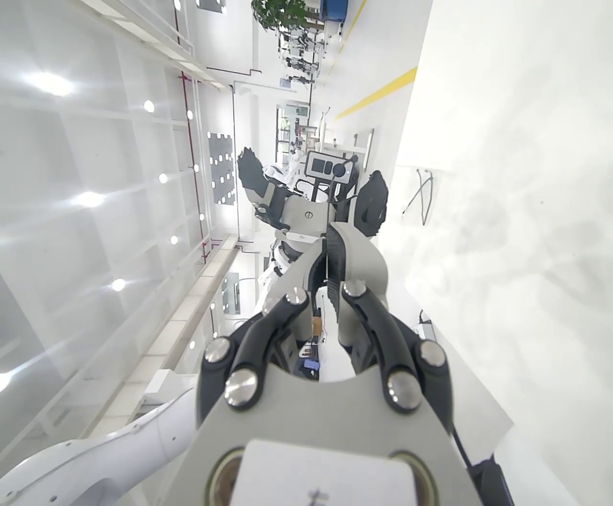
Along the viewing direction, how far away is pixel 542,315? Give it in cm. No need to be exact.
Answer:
Pixel 542,315 sits about 18 cm away.
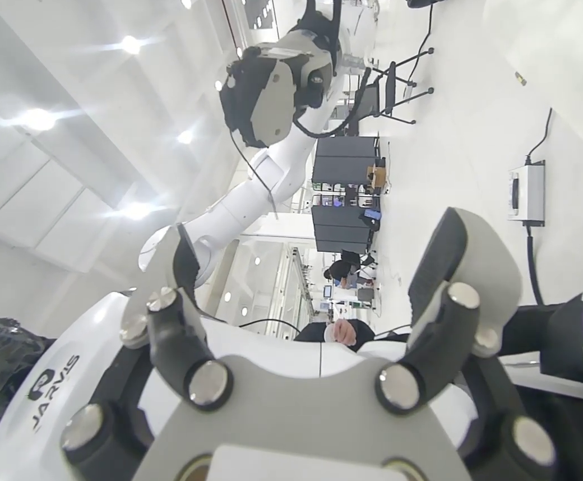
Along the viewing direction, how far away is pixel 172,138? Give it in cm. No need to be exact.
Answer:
Pixel 172,138 sits about 494 cm away.
